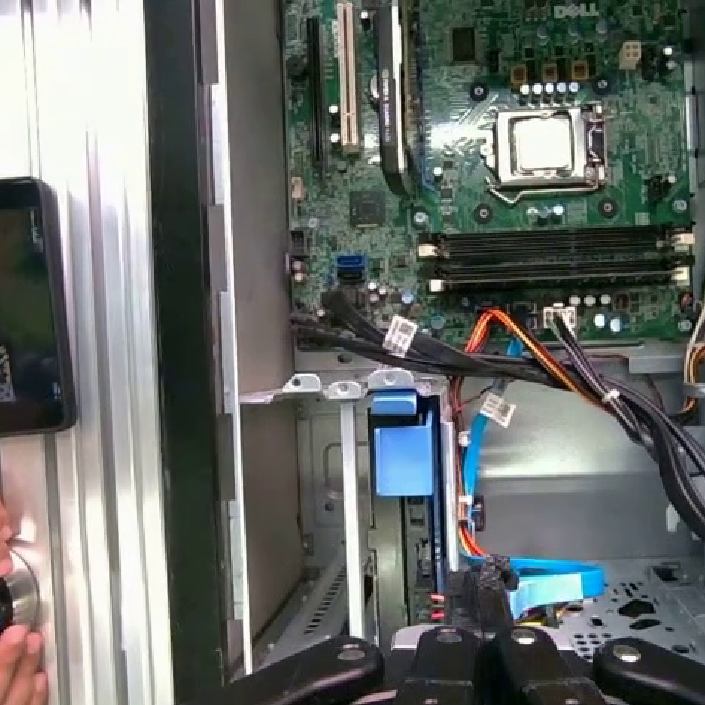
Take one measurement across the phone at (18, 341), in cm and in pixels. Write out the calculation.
Physical size ~ 16.5 cm
Opposite edges: (18, 179), (18, 432)
Apparent size = 432 - 179 = 253 px
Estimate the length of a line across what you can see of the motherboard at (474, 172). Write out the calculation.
Physical size ~ 24.4 cm
Opposite edges: (288, 172), (687, 172)
Apparent size = 687 - 288 = 399 px
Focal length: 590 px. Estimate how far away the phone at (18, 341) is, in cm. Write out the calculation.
Depth = focal length * physical size / apparent size = 590 * 16.5 / 253 = 38.5 cm
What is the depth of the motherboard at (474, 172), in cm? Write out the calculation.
Depth = focal length * physical size / apparent size = 590 * 24.4 / 399 = 36.1 cm
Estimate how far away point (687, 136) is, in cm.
35.6
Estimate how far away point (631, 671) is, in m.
0.103
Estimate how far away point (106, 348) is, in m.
0.391
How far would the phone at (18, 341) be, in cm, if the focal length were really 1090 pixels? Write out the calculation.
Depth = focal length * physical size / apparent size = 1090 * 16.5 / 253 = 71.1 cm
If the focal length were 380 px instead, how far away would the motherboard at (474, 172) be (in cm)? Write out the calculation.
Depth = focal length * physical size / apparent size = 380 * 24.4 / 399 = 23.2 cm
